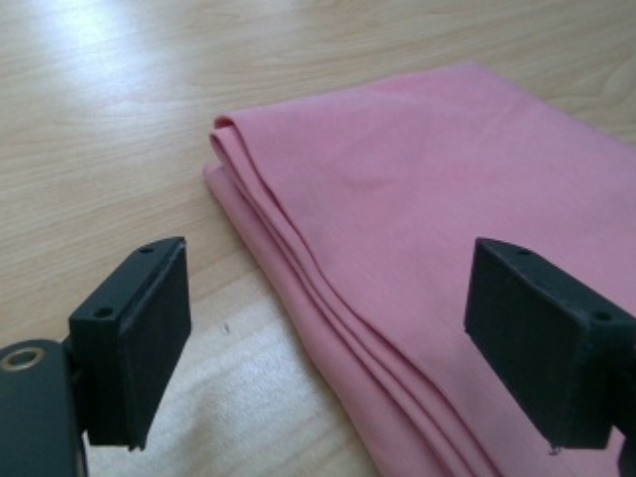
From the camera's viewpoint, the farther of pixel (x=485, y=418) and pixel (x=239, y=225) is pixel (x=239, y=225).
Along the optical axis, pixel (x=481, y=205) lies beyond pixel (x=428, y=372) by 4.5cm.
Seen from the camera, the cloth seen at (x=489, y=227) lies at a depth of 14.7cm.
